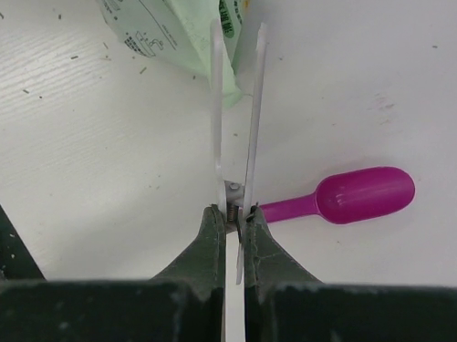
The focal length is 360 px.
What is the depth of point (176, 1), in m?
0.231
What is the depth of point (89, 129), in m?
0.399
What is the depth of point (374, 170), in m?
0.424
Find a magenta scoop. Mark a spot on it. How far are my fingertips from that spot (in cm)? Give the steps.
Where the fingertips would meet: pixel (238, 214), depth ≈ 14.9 cm
Magenta scoop: pixel (366, 194), depth ≈ 41.1 cm
Ahead = object depth − fingertip depth = 41.1 − 14.9 = 26.2 cm
Right of the fingertips ≈ 14.5 cm
Down from the fingertips ≈ 0.6 cm
Straight-line distance = √(ahead² + right² + down²) = √(26.2² + 14.5² + 0.6²) = 30.0 cm
